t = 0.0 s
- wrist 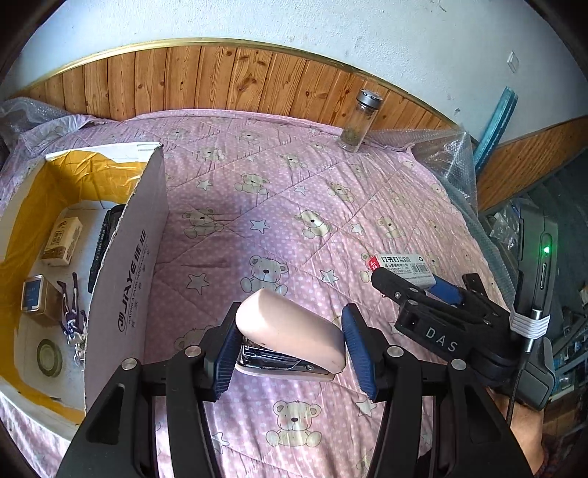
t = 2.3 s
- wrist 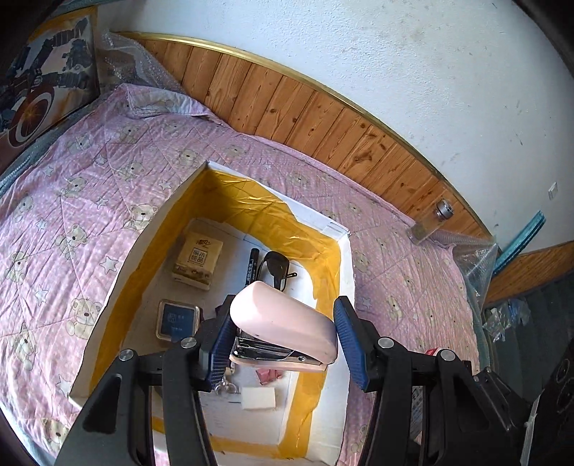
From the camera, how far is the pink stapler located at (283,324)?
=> 9.6 centimeters.
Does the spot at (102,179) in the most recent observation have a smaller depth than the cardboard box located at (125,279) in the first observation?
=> No.
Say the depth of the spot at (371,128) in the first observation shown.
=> 64.9 centimeters.
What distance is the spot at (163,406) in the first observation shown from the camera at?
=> 16.3 centimeters.
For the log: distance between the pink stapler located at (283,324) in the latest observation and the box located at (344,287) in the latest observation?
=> 17.8 centimeters.
